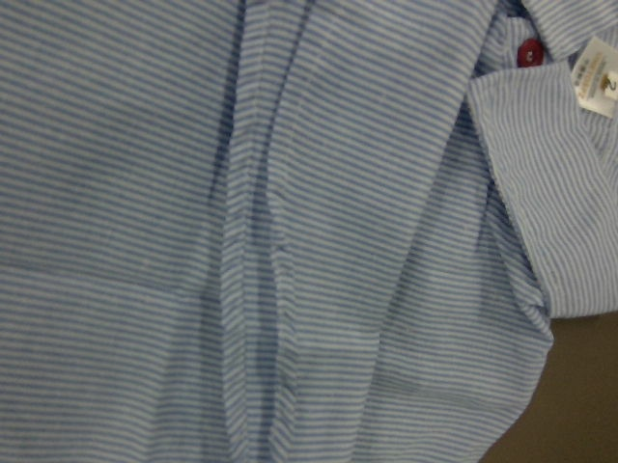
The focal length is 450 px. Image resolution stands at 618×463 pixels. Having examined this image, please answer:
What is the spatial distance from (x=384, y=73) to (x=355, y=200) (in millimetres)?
43

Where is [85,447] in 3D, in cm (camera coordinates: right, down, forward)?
(-7.0, 6.8, 13.9)

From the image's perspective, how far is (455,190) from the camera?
16.6 cm

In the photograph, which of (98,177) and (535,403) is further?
(535,403)

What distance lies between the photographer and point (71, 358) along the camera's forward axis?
0.14 meters

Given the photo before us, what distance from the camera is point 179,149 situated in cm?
14.1

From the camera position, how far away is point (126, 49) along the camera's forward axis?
0.13 m

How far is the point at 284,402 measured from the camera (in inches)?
5.87

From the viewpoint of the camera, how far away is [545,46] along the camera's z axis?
16.4 cm

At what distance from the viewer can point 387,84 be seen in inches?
5.90

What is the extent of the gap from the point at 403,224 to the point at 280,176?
0.05 metres

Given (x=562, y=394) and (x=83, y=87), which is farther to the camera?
(x=562, y=394)

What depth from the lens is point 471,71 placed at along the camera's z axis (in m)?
0.16

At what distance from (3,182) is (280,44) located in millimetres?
91

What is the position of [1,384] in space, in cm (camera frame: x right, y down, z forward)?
(-8.8, 4.4, 12.7)

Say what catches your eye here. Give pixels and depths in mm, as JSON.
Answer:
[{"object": "label", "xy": [598, 76], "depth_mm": 174}]

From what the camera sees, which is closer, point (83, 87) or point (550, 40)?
point (83, 87)

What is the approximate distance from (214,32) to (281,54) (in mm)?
21
